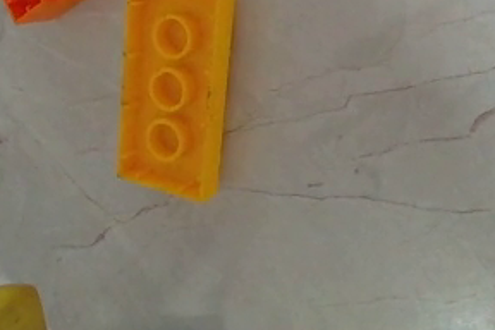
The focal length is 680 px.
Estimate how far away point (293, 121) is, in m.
0.200
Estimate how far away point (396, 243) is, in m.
0.192
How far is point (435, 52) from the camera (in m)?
0.179
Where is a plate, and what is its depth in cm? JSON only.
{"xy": [176, 86], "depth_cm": 20.5}
